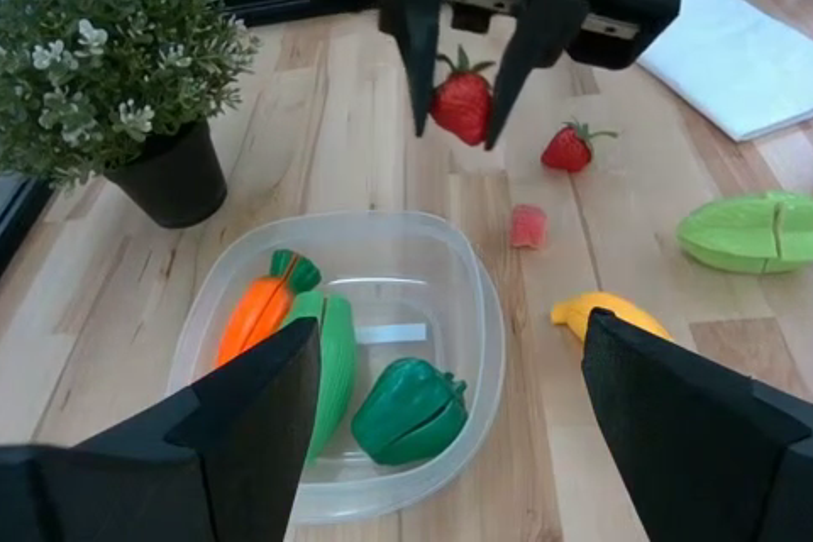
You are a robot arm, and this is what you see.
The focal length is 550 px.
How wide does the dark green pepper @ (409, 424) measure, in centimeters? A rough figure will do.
4 centimeters, roughly.

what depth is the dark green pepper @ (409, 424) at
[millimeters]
Looks like 256 millimeters.

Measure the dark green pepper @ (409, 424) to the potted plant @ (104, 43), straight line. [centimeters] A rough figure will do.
Approximately 26 centimeters.

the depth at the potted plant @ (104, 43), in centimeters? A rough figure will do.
Around 29 centimeters.

